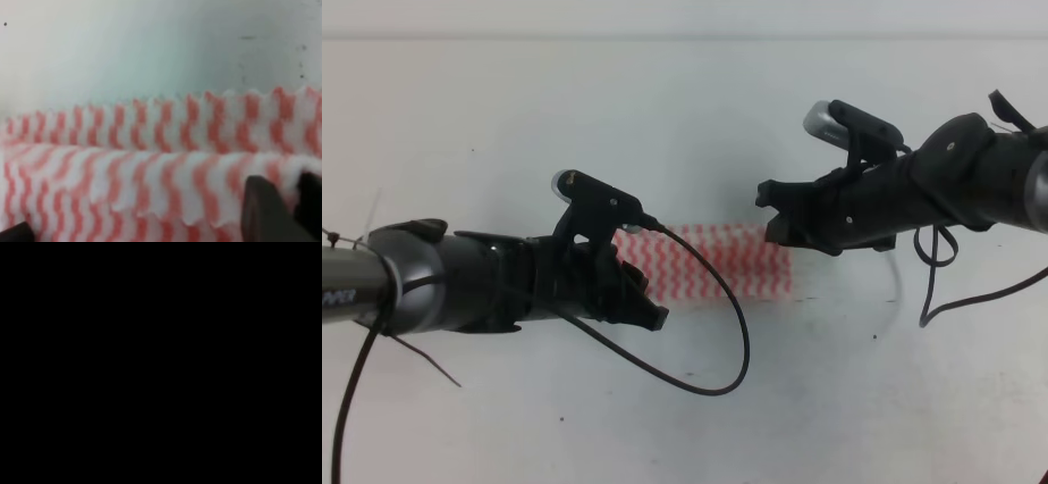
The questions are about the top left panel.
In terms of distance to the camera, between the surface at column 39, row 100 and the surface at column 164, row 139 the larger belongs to the surface at column 39, row 100.
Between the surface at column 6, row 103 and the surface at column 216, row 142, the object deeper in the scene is the surface at column 6, row 103.
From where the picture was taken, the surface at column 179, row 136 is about 16 centimeters away.
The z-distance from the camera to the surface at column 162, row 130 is 16 centimeters.
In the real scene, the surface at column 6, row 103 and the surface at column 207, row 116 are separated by 15 centimeters, point to point.
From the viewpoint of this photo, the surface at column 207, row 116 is 15 centimeters away.
